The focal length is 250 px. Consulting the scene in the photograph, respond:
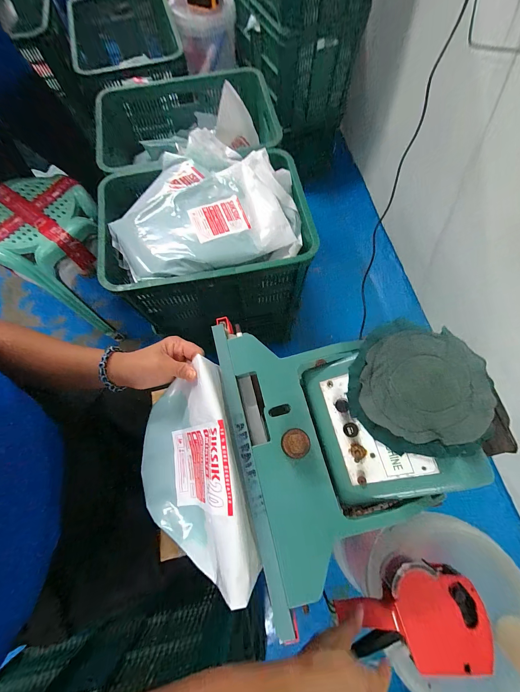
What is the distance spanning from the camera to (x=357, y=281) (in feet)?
4.010

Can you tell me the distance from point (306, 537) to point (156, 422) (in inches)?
9.55

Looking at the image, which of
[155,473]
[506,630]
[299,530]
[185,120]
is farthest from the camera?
[185,120]

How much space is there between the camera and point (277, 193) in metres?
0.613

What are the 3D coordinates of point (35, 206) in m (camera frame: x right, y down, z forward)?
(-0.639, -0.398, 0.730)

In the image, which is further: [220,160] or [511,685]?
[220,160]

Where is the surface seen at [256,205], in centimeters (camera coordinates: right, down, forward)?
(-0.7, -33.9, 61.5)

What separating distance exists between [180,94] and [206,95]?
0.084 meters

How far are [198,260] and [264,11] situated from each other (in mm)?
968

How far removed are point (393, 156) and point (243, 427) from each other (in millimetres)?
1542

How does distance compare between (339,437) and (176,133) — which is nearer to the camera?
(339,437)

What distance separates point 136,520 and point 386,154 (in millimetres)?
1733

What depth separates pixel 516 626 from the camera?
385 mm

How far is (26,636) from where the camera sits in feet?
1.087

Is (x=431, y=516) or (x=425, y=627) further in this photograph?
(x=431, y=516)

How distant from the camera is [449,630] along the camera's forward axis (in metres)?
0.376

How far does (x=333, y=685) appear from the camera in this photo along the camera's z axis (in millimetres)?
295

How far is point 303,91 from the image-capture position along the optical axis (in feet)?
3.406

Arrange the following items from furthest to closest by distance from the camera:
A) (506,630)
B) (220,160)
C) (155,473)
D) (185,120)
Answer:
(185,120) → (220,160) → (506,630) → (155,473)

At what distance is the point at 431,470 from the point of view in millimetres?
280

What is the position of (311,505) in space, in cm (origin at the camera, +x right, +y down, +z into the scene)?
(6.0, 18.8, 29.6)

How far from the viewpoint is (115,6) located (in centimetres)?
116.5

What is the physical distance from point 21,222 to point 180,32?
0.987 meters
